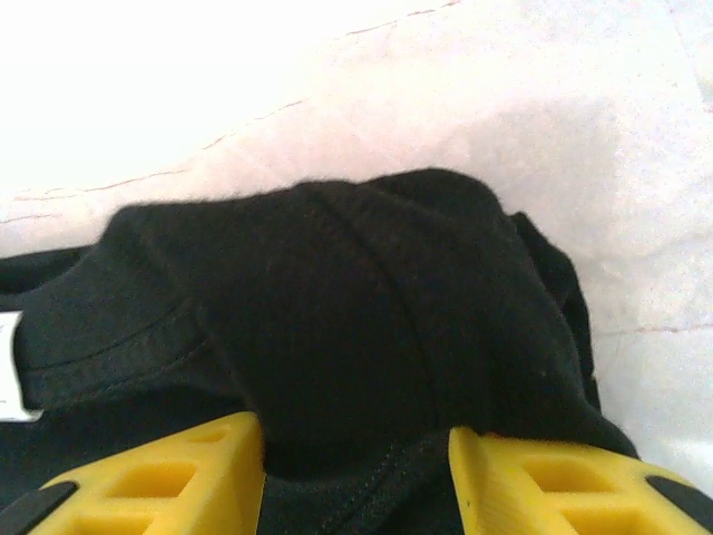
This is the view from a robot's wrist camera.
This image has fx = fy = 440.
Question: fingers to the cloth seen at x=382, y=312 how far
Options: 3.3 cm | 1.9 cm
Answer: 3.3 cm

